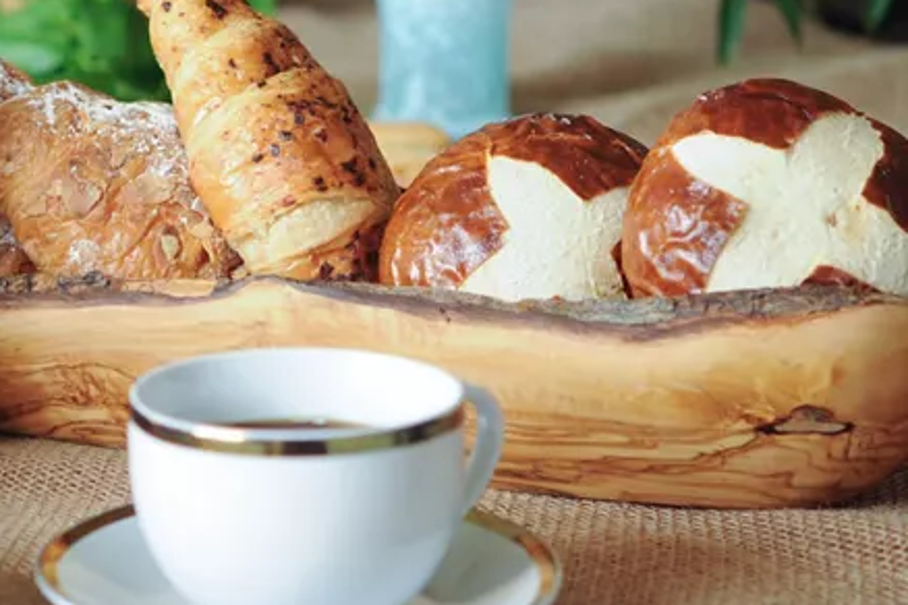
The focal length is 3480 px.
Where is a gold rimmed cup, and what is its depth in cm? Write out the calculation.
Pixel: (305, 481)
Endpoints: (135, 498), (492, 469)
Apparent size = sqrt((492 - 135)^2 + (498 - 469)^2) = 358 px
Real size: about 10.1 cm
Depth = focal length * real size / apparent size = 3480 * 10.1 / 358 = 98.2 cm
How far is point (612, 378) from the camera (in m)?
1.09
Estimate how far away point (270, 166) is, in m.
1.18
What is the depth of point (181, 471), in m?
0.98
